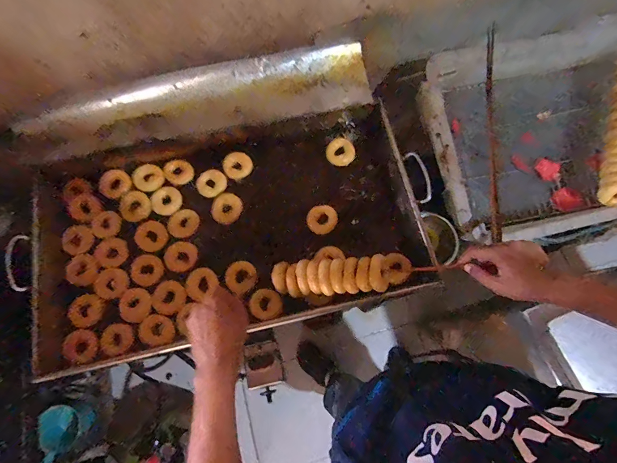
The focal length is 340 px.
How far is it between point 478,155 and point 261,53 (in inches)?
24.45

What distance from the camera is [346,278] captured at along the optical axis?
0.687m

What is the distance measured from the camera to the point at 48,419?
1.144 m

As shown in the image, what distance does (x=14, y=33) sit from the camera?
61.7 cm

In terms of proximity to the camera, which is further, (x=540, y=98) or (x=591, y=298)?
(x=540, y=98)

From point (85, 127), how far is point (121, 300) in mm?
421

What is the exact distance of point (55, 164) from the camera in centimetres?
81.1

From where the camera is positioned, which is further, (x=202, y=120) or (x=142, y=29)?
(x=202, y=120)

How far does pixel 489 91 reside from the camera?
0.912 meters

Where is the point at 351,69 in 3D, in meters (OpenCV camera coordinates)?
(0.107, -0.405, 0.838)

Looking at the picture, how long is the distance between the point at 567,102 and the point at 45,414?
6.073 ft

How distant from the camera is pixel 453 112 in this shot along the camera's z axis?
0.939m

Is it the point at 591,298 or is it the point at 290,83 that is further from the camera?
the point at 290,83

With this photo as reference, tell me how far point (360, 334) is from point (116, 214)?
114.3 cm

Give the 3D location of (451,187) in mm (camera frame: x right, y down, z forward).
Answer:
(341, -106, 798)

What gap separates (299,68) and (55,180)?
653 millimetres

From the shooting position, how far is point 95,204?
0.836 m

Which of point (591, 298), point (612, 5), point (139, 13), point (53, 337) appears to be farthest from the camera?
point (612, 5)

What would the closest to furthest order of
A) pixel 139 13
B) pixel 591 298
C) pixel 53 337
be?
1. pixel 591 298
2. pixel 139 13
3. pixel 53 337

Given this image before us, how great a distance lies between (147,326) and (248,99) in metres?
0.588

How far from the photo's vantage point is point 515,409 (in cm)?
31.5

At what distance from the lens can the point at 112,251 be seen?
804 millimetres

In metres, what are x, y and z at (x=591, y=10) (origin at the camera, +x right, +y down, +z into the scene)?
(0.766, -0.598, 0.903)
